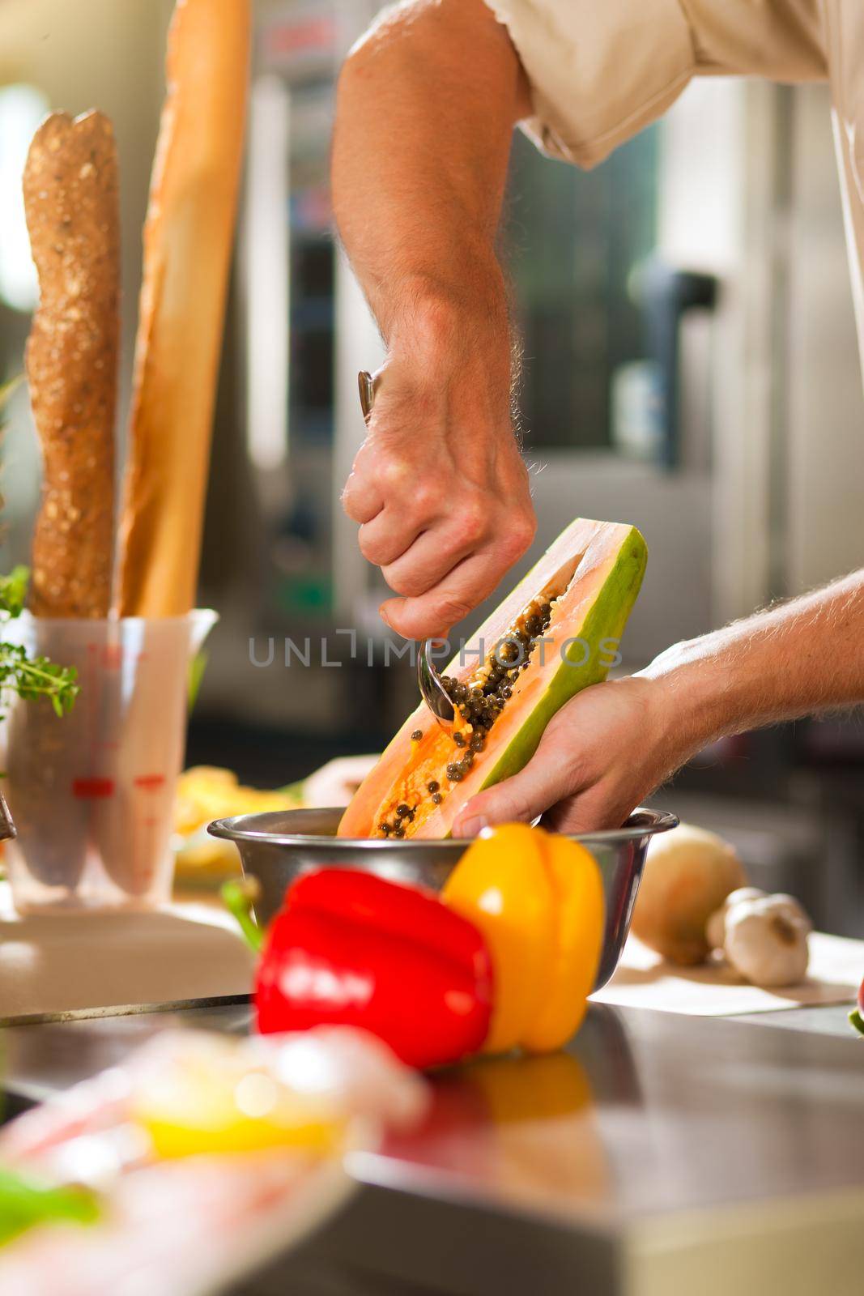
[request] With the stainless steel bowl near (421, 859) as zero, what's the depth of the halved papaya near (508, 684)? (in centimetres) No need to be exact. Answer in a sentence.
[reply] Along the optical axis, the halved papaya near (508, 684) is offset behind the stainless steel bowl near (421, 859) by 16 centimeters.
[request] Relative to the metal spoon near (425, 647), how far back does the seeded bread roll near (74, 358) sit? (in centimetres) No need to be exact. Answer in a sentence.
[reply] With the metal spoon near (425, 647) set to zero depth, the seeded bread roll near (74, 358) sits at 25 centimeters.
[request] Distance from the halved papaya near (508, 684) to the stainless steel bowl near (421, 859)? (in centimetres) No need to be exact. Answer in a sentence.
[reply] The vector from the stainless steel bowl near (421, 859) to the halved papaya near (508, 684) has a length of 18 centimeters.
